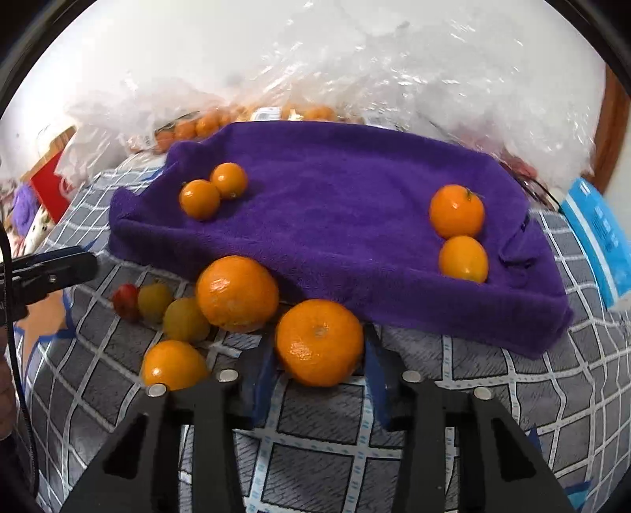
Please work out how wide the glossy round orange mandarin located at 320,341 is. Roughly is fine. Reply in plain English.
The breadth of the glossy round orange mandarin located at 320,341 is about 4 cm.

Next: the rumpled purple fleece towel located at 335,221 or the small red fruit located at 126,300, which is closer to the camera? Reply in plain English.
Comparing the rumpled purple fleece towel located at 335,221 with the small red fruit located at 126,300, the nearer to the camera is the small red fruit.

